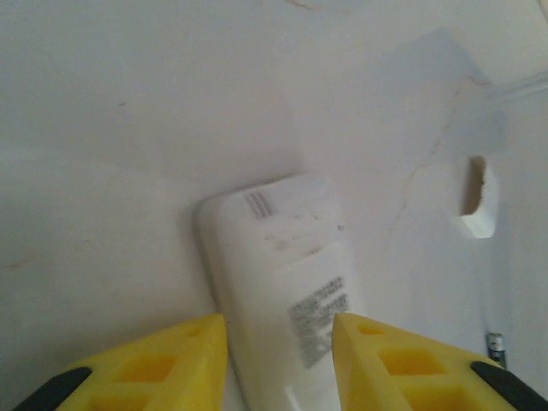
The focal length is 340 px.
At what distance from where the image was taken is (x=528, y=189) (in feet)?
1.139

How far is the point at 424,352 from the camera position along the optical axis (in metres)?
0.069

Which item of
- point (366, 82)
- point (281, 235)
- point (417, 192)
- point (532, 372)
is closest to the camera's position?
point (281, 235)

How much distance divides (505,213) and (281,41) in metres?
0.265

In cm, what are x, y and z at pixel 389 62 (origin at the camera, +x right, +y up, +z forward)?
(6.4, 8.0, 18.6)

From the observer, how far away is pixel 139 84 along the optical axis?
0.312 feet

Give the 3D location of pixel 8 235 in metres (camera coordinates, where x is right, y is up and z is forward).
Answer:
(-0.058, -0.007, 0.073)

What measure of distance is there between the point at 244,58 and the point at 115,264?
0.268 feet

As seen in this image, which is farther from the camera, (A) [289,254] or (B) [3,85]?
(A) [289,254]

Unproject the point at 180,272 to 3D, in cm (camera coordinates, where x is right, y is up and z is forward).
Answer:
(-2.7, -2.0, 9.8)

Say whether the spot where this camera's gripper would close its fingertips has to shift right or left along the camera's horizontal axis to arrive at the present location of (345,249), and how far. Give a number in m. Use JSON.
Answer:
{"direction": "right", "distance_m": 0.024}

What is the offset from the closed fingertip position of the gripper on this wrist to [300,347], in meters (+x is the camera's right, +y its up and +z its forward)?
(0.006, -0.008, 0.008)

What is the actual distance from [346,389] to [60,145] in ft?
0.295

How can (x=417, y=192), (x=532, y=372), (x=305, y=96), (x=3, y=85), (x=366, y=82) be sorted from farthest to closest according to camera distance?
(x=532, y=372) → (x=417, y=192) → (x=366, y=82) → (x=305, y=96) → (x=3, y=85)

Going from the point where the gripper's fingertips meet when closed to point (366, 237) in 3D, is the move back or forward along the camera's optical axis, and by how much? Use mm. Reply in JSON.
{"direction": "forward", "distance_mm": 64}

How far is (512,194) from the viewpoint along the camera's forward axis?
311 millimetres

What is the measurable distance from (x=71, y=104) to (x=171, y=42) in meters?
0.037

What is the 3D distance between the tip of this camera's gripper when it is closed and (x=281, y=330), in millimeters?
5

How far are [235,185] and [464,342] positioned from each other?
19.5 centimetres

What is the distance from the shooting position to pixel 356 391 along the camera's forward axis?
0.228 feet

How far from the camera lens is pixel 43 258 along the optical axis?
7.7cm

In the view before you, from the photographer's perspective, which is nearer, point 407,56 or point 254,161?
point 254,161

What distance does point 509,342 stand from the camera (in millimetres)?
269

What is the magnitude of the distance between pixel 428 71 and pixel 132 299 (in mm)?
221

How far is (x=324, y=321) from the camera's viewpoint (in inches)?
4.28

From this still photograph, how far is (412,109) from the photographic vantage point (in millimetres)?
199
